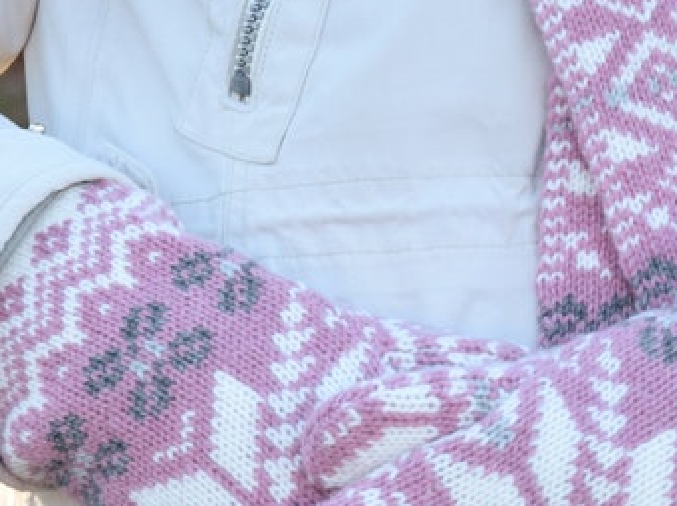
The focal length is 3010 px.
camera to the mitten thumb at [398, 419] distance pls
About 84.6cm

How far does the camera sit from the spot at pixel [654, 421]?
About 83.0cm

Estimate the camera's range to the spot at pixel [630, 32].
About 89.0cm

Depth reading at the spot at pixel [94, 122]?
About 94.3cm

